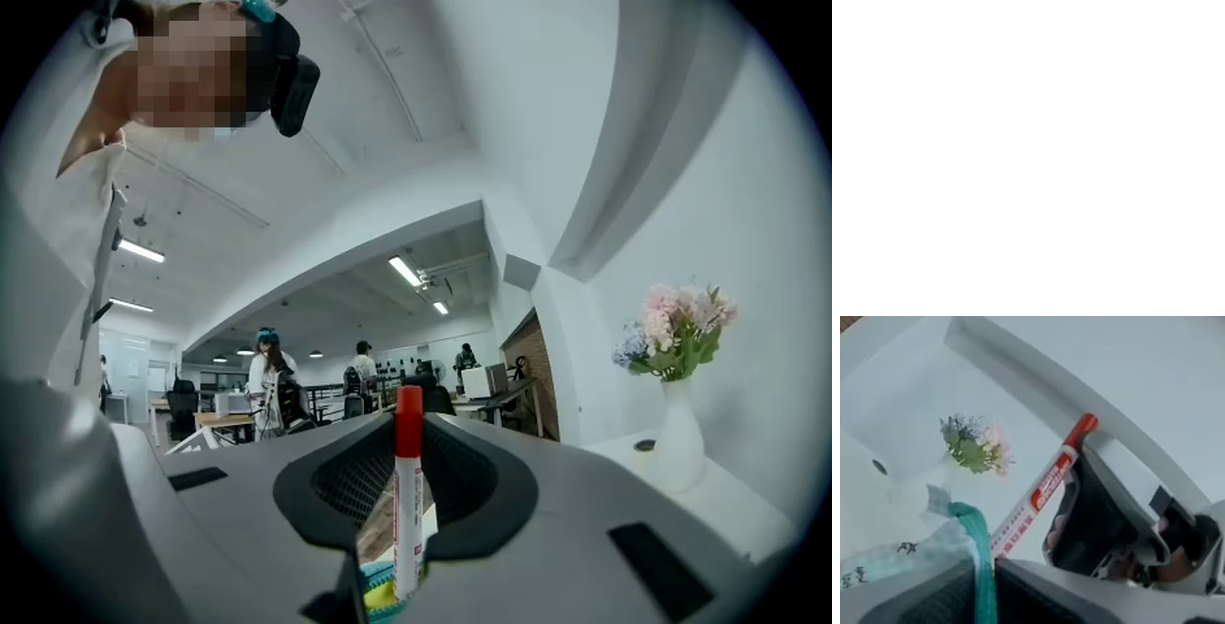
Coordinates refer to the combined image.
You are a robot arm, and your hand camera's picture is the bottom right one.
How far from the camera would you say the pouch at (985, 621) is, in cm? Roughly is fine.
9
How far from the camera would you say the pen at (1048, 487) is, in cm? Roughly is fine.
15
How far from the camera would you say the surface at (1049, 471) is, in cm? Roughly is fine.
15
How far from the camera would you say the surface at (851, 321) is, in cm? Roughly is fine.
108
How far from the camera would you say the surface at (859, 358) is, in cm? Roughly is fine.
70
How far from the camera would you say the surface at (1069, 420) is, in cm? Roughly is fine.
86
